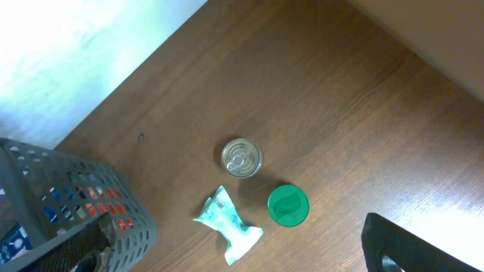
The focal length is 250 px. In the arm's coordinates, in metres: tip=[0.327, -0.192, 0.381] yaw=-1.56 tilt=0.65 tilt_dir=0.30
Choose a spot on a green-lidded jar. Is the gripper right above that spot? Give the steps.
Green-lidded jar: at (288, 203)
Going straight down, the gripper lands at: (281, 193)
Gap right in the picture: about 0.012 m
Gap up in the picture: about -0.016 m
Picture right, in the arm's axes = (cos(yaw), sin(yaw)) = (cos(-1.56), sin(-1.56)) = (0.011, -1.000)
Picture up, in the arm's axes = (-sin(yaw), cos(yaw)) = (1.000, 0.011)
Move = gap right * picture right + gap up * picture up = 0.012 * (0.011, -1.000) + (-0.016) * (1.000, 0.011) = (-0.016, -0.012) m
Goal = tip + move = (0.327, -0.192) + (-0.016, -0.012) = (0.311, -0.204) m
Distance to move = sqrt((-0.016)^2 + (-0.012)^2) = 0.02000 m
Lined up (within 0.02 m)? 0.02000 >= 0.02, so no
